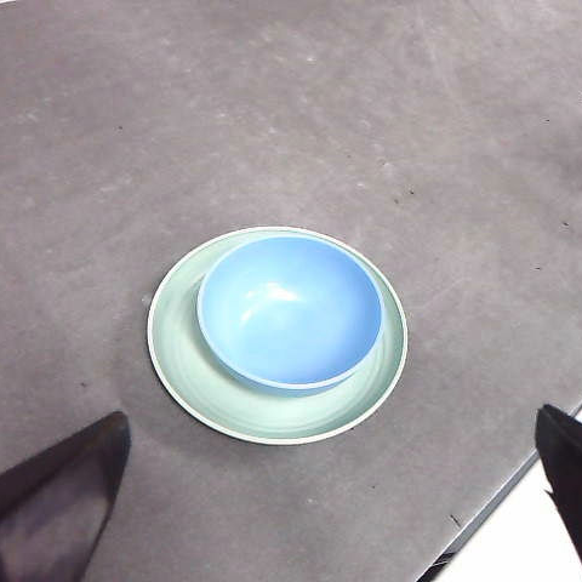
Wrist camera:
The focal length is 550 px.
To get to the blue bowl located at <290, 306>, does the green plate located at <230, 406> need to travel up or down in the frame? Up
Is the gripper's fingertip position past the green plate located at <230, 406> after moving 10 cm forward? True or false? False
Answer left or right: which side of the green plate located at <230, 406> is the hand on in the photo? Right
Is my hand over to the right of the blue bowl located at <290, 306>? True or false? True
